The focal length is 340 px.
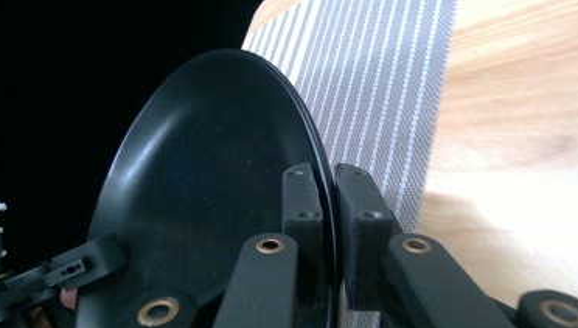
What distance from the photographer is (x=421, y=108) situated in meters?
0.20

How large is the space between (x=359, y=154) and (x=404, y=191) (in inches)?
1.85

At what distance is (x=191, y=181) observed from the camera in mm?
197

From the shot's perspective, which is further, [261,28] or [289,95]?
[261,28]

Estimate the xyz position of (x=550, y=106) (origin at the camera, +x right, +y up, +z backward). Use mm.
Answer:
(117, 26, -148)

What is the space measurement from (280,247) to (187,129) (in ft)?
0.51

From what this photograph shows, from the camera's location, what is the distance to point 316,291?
0.08 m

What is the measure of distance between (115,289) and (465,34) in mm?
269

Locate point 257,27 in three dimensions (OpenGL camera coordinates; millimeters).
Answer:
(-43, 185, -463)

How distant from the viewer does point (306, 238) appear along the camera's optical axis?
0.248ft

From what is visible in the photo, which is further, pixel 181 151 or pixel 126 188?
pixel 126 188

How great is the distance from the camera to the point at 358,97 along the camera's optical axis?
25.0 centimetres

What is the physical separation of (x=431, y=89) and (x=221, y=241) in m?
0.15

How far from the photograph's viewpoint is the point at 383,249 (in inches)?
2.92

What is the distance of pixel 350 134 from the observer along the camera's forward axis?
241mm

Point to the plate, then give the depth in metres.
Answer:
(199,188), 0.191 metres

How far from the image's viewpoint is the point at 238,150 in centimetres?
17.3

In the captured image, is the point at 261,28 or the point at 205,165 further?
the point at 261,28
